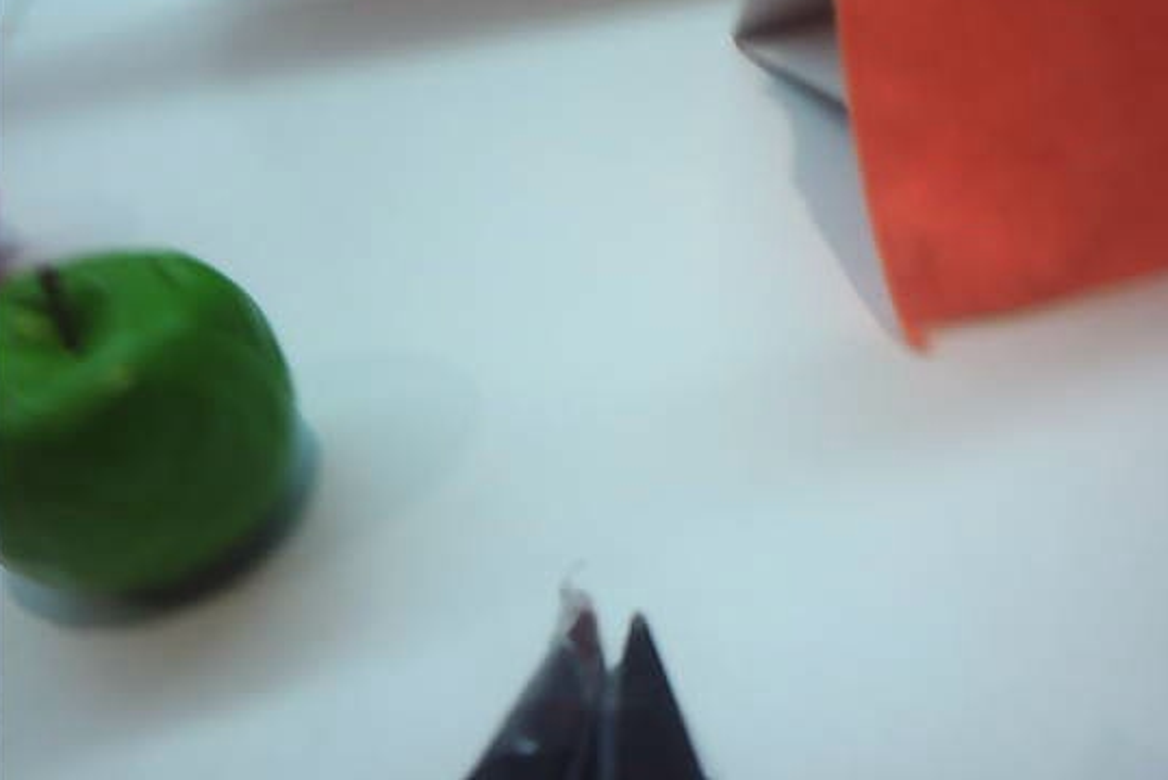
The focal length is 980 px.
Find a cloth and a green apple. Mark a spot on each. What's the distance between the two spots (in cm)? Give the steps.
Cloth: at (1097, 22), depth ≈ 29.3 cm
Green apple: at (131, 422), depth ≈ 22.0 cm
Difference in the image plane ≈ 26.6 cm
Depth difference = 29.3 - 22.0 = 7.3 cm
Total distance = √(difference in the image plane² + depth difference²) = √(26.6² + 7.3²) = 27.6 cm
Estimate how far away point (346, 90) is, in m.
0.479
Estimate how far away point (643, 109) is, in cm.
44.3
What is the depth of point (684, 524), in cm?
25.9
